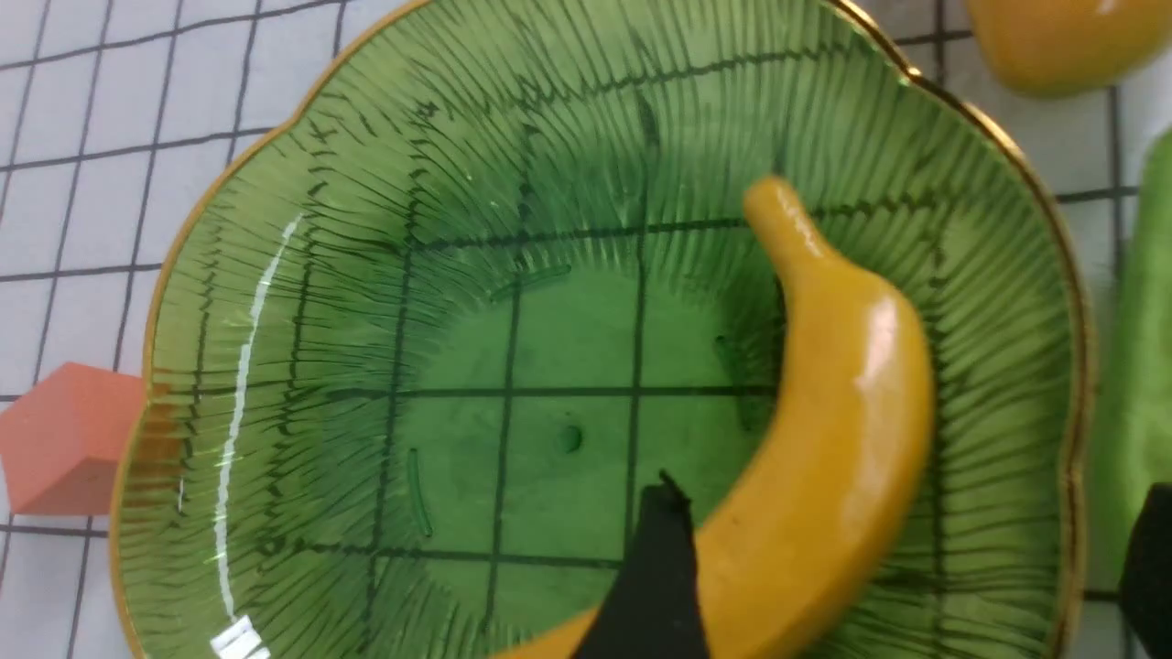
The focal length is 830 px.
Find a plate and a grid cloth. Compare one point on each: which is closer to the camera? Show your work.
Plate: at (465, 328), depth ≈ 25.4 cm
Grid cloth: at (148, 83), depth ≈ 32.7 cm
Compare the depths: 25.4 < 32.7
Answer: plate
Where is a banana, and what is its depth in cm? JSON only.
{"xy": [799, 532], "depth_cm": 16.6}
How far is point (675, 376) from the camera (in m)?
0.229
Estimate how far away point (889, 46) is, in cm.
18.6
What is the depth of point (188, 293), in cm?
24.6
